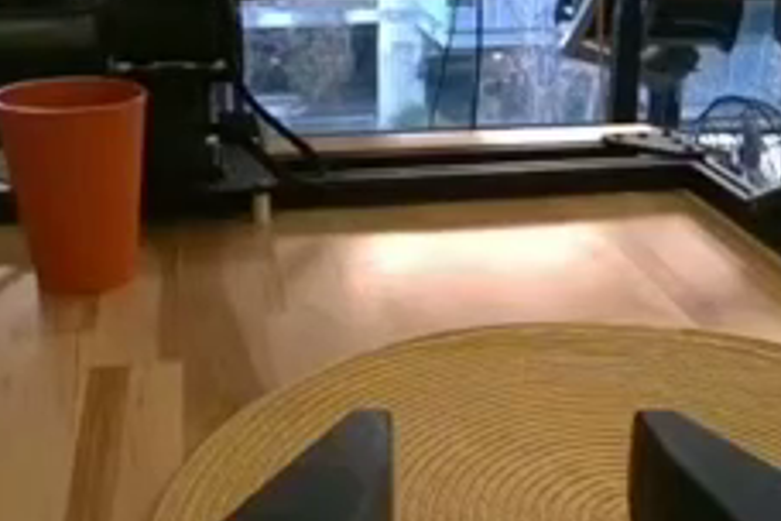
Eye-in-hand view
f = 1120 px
Query: Tell me the distance between the camera and the red cup seen at (70, 121).
Result: 56.8 cm.
Query: I'm curious how wide the red cup seen at (70, 121) is.
Result: 6.3 cm.
